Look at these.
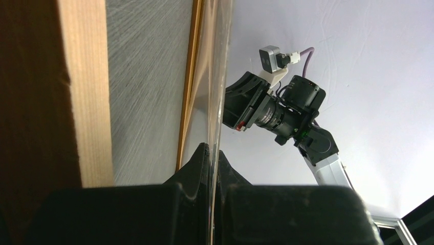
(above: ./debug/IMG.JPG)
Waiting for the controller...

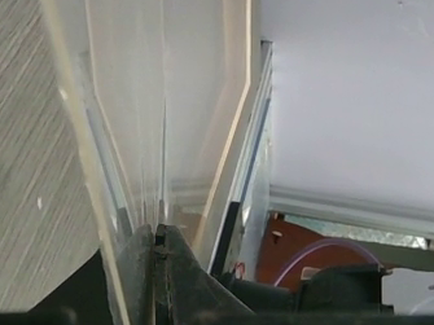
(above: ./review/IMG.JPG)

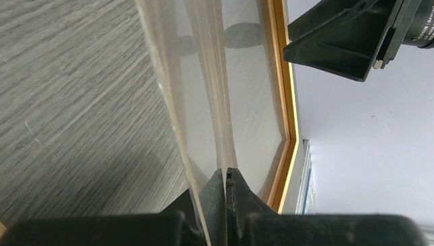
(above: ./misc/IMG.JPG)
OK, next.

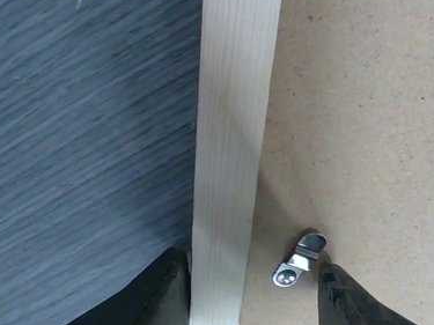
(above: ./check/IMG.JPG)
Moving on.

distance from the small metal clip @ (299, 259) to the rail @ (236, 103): 0.06m.
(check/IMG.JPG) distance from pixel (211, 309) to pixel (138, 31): 0.09m.
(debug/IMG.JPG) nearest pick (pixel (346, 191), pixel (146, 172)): Pixel (346, 191).
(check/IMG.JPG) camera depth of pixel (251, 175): 0.13m.
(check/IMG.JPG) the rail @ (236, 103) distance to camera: 0.12m.
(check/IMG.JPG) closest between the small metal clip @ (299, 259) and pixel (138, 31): Pixel (138, 31).
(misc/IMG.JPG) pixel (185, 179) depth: 0.17m.
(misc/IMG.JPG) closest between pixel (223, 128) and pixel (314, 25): Pixel (223, 128).
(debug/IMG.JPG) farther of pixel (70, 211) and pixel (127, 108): Pixel (127, 108).
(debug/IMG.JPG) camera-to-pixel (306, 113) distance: 0.43m.
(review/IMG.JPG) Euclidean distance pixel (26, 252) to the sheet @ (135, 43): 0.10m.
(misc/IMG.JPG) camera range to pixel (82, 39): 0.11m.
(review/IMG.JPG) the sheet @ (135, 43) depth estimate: 0.22m.
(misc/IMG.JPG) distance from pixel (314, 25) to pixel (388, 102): 0.30m.
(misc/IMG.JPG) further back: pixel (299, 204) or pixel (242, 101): Pixel (299, 204).
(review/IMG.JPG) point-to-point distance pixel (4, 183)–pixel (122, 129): 0.07m.
